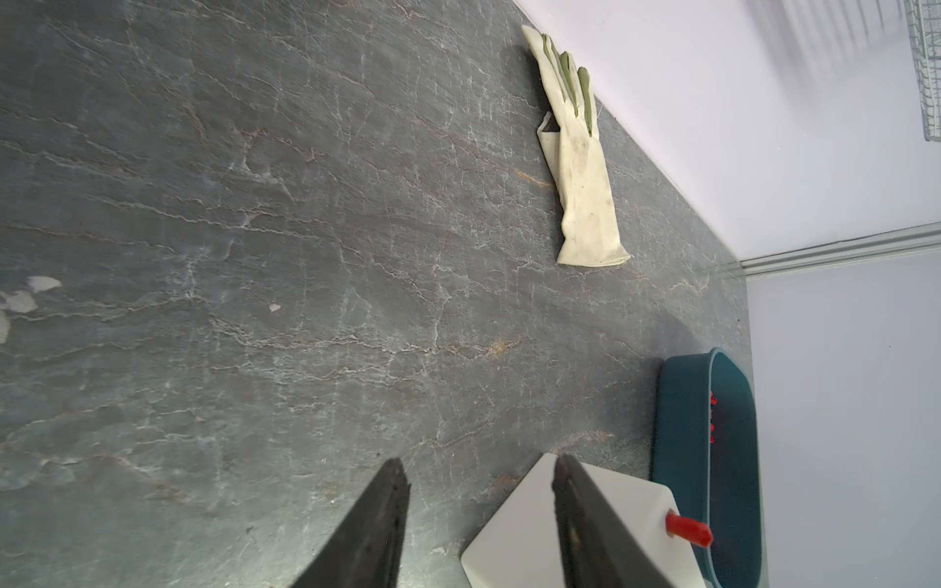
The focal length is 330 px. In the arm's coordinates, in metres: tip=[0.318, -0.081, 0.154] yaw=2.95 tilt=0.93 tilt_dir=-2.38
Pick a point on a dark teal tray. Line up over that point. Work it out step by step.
Dark teal tray: at (691, 460)
Going straight down, the gripper lands at: (334, 425)
Gap right in the image ≈ 0.364 m
Gap up in the image ≈ -0.055 m
Image right, in the arm's axes = (cos(yaw), sin(yaw)) = (cos(2.95), sin(2.95)) = (-0.982, 0.190)
Image up, in the arm's axes = (-sin(yaw), cos(yaw)) = (-0.190, -0.982)
Move = gap right × image right + gap up × image up = 0.364 × (-0.982, 0.190) + (-0.055) × (-0.190, -0.982) = (-0.347, 0.123) m
Goal = tip + move = (0.318, -0.081) + (-0.347, 0.123) = (-0.029, 0.042) m
Distance to move = √((-0.347)² + 0.123²) = 0.368 m
Lined up to begin with (within 0.02 m)? 0.368 ≥ 0.02, so no
